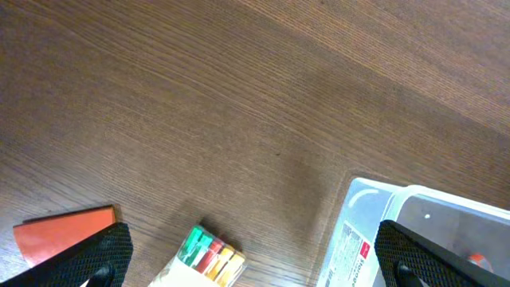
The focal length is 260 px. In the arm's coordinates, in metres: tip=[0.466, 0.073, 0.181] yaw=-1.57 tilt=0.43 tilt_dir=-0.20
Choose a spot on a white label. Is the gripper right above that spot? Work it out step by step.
White label: pixel (349, 256)
Spot straight below the gripper: (238, 168)
Offset right in the picture ~ 0.102 m
Offset up in the picture ~ -0.075 m
Picture right, in the arm's axes = (cos(yaw), sin(yaw)) = (cos(-1.57), sin(-1.57)) = (0.001, -1.000)
Picture up, in the arm's axes = (-sin(yaw), cos(yaw)) = (1.000, 0.001)
Move = offset right * picture right + offset up * picture up = 0.102 * (0.001, -1.000) + (-0.075) * (1.000, 0.001) = (-0.075, -0.102) m
Goal = tip + move = (0.466, 0.073) + (-0.075, -0.102) = (0.391, -0.029) m
Length of the move = sqrt((-0.075)**2 + (-0.102)**2) = 0.127 m
Lined up (within 0.02 m)? 0.127 >= 0.02, so no
